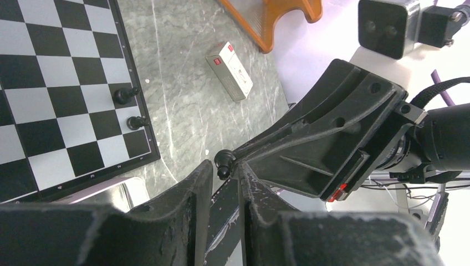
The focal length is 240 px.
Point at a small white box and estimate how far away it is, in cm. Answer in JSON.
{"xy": [222, 59], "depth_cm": 46.0}
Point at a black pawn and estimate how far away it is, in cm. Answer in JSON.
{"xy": [124, 93], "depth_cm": 29.5}
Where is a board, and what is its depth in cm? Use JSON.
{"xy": [71, 146], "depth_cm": 24.6}
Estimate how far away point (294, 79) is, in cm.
79.3
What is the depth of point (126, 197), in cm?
30.0
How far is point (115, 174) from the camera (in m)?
0.28
